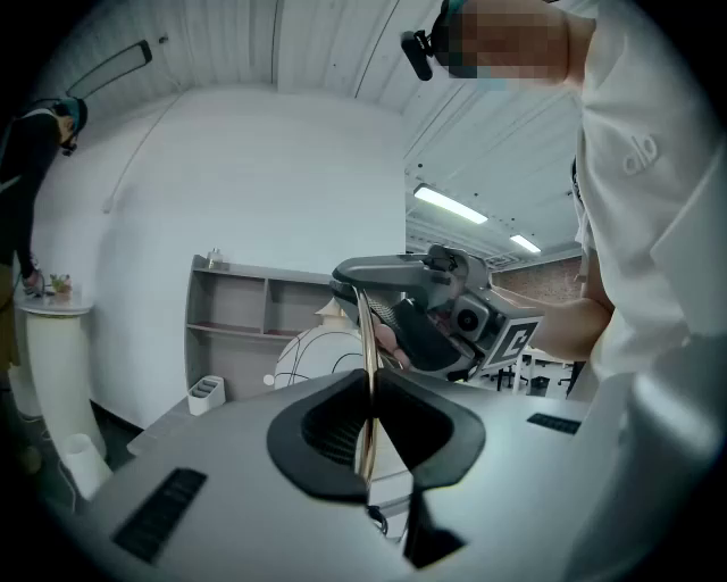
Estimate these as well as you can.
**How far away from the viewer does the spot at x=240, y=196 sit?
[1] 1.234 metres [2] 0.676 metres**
[2] 0.676 metres

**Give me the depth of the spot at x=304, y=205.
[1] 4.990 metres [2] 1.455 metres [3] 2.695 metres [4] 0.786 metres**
[4] 0.786 metres

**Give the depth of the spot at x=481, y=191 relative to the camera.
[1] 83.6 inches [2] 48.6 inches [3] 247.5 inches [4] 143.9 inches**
[1] 83.6 inches

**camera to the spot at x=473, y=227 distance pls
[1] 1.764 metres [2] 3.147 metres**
[2] 3.147 metres

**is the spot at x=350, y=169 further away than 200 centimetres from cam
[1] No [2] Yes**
[1] No

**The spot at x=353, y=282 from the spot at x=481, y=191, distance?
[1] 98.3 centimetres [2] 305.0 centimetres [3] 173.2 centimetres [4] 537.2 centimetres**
[2] 305.0 centimetres

